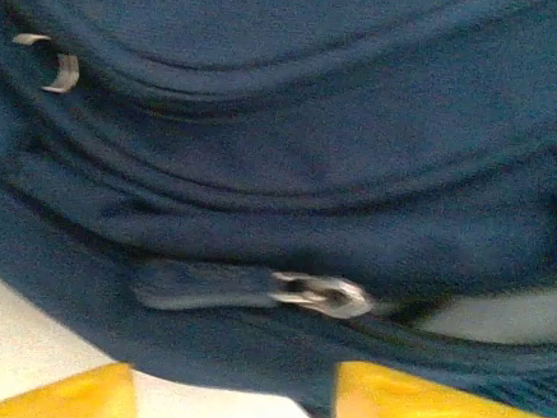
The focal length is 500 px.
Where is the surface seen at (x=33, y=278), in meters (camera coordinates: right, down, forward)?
(-0.058, 0.016, 0.113)

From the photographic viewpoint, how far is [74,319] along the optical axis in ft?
0.38

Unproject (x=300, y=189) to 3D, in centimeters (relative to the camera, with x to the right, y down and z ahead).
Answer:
(0.5, -0.5, 12.4)

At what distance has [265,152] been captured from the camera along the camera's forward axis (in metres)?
0.12

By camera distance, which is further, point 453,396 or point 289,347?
point 289,347

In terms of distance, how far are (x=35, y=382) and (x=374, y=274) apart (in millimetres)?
97

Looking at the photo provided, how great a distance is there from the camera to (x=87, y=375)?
0.08 meters

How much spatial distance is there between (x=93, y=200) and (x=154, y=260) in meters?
0.02

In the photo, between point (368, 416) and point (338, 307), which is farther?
point (338, 307)

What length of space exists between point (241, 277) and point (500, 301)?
0.241ft

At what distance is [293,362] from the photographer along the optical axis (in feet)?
0.41

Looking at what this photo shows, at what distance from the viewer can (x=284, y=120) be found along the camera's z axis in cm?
12.4

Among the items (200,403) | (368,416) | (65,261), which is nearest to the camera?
(368,416)

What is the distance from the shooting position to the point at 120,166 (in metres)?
0.11

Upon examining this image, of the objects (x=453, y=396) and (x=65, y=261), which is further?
(x=65, y=261)

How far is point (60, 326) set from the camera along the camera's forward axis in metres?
0.14

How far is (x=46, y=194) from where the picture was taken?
0.11 m

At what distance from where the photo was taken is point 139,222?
0.12 m

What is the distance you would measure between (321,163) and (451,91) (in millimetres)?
38

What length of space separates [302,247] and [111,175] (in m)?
0.05

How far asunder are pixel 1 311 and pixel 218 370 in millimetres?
63

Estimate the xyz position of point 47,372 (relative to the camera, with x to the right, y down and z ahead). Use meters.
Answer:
(-0.065, 0.046, 0.135)

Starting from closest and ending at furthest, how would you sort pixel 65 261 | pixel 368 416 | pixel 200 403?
pixel 368 416 < pixel 65 261 < pixel 200 403
